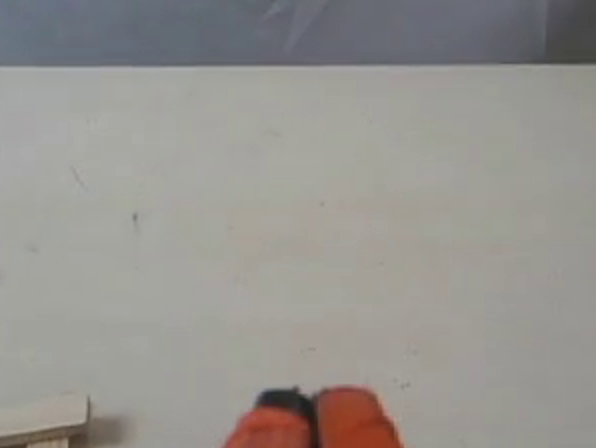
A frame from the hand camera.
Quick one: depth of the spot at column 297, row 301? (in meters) It's 0.524 m away.
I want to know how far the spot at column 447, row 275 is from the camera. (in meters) About 0.541 m.
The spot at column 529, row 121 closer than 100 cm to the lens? yes
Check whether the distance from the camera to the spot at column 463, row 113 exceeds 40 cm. yes
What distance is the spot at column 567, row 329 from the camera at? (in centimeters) Looks like 50.7 cm.
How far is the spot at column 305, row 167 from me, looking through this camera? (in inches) Somewhere near 24.5 in.
